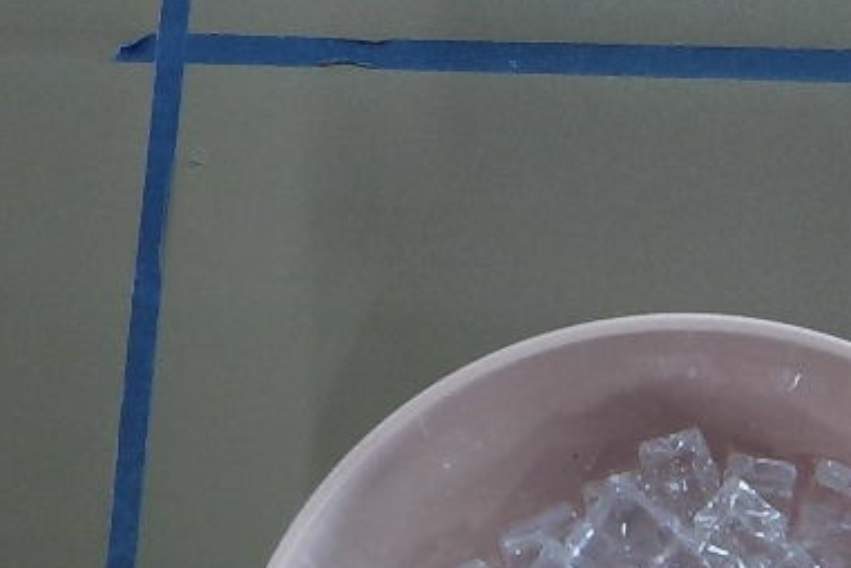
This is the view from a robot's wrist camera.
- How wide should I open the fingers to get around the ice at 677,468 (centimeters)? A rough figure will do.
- 2 cm
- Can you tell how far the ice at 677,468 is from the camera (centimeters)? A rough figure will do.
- 29 cm
